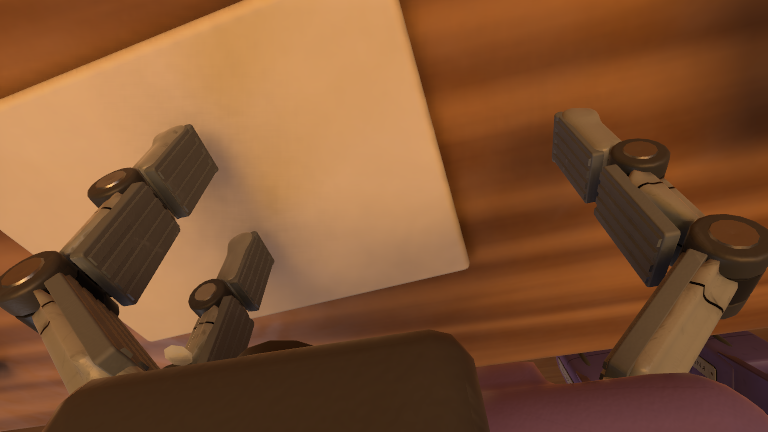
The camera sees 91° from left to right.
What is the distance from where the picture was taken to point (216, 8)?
0.445ft

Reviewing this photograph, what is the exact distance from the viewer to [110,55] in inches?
5.53

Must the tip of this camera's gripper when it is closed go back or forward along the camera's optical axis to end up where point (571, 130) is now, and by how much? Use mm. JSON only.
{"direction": "back", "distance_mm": 26}

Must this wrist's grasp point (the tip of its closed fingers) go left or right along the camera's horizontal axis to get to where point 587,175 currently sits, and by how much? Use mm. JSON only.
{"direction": "right", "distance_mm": 63}

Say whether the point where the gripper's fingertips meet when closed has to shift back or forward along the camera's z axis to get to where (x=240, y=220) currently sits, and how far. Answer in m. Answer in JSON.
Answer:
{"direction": "forward", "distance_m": 0.036}

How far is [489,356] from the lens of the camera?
0.960ft

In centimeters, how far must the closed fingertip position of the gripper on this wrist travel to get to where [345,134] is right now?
2.5

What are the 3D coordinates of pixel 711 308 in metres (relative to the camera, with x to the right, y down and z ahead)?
(0.067, 0.019, 0.078)

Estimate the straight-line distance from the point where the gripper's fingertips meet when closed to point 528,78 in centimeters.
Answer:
6.8

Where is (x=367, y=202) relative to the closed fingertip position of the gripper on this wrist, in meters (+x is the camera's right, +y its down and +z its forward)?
(-0.009, 0.012, 0.030)

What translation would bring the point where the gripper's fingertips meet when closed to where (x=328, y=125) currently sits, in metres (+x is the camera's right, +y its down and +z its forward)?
(-0.024, -0.019, 0.004)

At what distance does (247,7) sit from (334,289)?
15.0 cm

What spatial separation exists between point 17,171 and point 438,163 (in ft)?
0.610

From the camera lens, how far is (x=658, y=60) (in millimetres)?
151

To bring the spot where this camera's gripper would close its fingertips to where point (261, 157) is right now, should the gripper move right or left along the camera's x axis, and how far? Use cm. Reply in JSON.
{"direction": "left", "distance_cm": 5.5}

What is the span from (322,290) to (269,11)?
0.148m

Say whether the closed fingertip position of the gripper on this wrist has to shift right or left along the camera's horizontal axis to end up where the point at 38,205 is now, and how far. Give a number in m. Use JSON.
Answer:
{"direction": "left", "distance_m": 0.165}

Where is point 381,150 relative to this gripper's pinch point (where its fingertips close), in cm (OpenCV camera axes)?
(-0.2, -1.0, 1.2)

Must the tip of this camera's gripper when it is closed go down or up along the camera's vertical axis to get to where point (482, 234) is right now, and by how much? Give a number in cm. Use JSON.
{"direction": "down", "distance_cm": 2.9}

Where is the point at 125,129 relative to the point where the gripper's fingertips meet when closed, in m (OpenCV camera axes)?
(-0.107, -0.017, 0.003)
